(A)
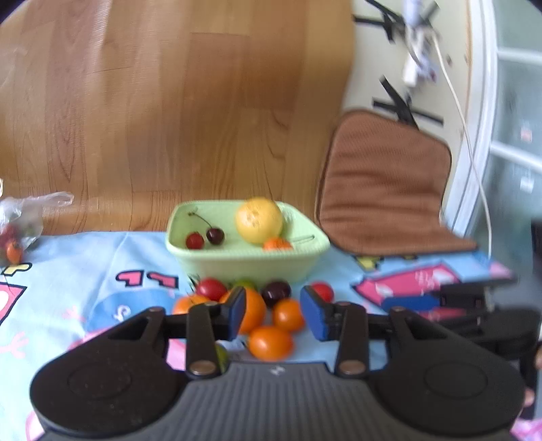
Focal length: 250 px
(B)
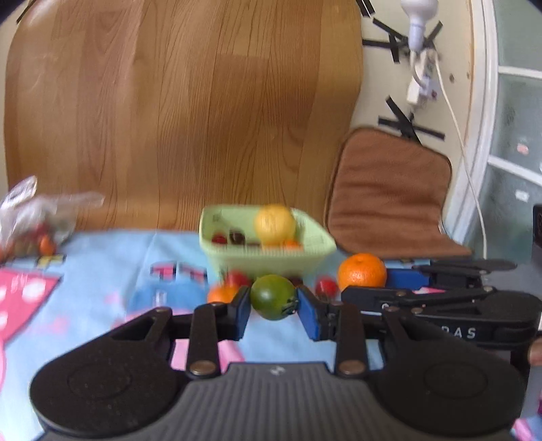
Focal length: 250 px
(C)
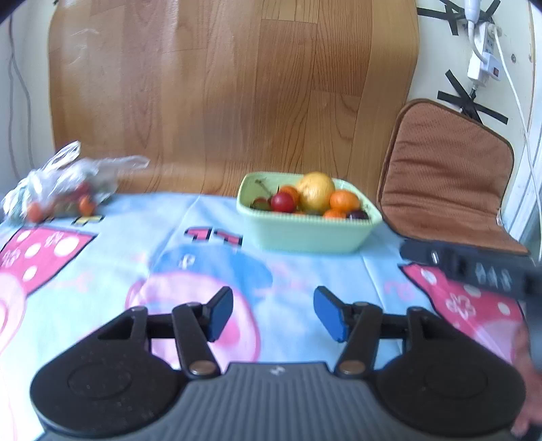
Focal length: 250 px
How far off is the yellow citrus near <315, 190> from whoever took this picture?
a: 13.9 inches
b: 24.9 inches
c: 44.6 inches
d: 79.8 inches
a
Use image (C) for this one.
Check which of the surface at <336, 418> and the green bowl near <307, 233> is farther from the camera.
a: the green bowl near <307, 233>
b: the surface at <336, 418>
a
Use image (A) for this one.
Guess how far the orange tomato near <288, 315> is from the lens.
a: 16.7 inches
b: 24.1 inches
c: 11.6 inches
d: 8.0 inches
d
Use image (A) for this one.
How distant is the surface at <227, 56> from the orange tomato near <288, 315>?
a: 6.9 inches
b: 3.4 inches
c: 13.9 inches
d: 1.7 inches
c
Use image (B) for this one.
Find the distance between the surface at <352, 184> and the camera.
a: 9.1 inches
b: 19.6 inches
b
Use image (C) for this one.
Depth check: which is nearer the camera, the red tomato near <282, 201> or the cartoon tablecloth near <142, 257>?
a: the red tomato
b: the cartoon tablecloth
b
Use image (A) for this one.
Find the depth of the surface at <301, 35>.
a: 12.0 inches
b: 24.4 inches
a
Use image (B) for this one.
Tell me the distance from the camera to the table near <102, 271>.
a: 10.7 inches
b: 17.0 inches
a
